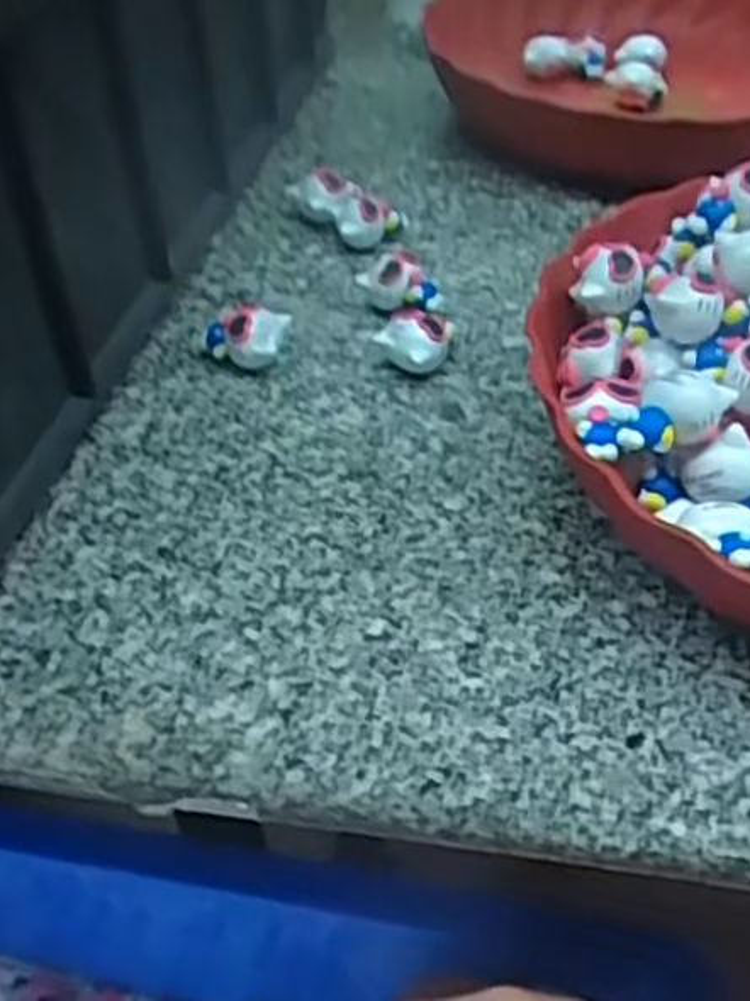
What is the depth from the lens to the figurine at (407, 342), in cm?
40.4
